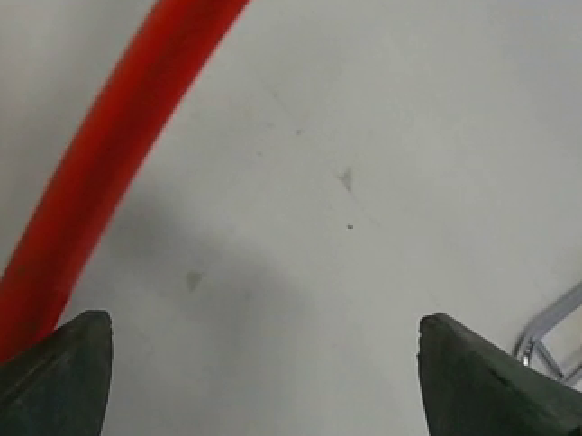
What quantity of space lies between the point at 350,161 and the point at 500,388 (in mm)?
128

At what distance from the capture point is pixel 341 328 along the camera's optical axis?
0.771 ft

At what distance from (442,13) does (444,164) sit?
0.172 ft

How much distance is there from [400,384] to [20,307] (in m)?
0.170

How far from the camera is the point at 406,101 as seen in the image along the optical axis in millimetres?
235

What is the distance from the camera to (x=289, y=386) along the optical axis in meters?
0.223

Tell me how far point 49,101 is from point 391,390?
16.9cm

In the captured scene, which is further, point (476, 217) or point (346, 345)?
point (476, 217)

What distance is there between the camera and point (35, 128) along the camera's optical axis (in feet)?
0.492

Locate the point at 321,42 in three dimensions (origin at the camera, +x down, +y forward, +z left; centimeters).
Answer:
(-5.0, 20.3, -0.9)

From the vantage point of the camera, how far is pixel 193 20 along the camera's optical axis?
0.469 ft

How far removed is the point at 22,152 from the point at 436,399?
3.89 inches

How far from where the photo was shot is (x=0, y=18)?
14.1cm

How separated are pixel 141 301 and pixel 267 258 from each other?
0.042 meters

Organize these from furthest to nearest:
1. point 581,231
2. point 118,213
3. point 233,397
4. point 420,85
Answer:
point 581,231
point 420,85
point 233,397
point 118,213

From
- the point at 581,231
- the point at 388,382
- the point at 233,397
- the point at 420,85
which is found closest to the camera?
the point at 233,397

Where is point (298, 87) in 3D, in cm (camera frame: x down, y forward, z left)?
(-3.7, 20.1, -0.2)

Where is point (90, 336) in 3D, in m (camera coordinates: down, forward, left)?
(0.023, 0.133, 0.038)

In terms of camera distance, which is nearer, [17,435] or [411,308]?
[17,435]

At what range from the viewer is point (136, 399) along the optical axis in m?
0.182

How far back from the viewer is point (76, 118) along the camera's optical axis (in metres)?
0.156

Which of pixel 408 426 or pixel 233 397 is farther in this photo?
pixel 408 426

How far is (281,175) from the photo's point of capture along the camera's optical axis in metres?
0.203
